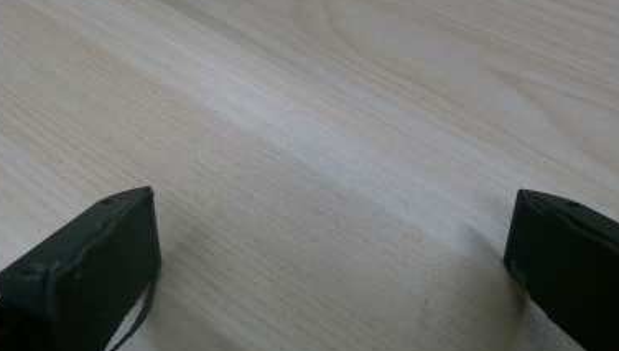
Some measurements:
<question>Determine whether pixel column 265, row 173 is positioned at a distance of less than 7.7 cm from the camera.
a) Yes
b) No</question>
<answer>b) No</answer>
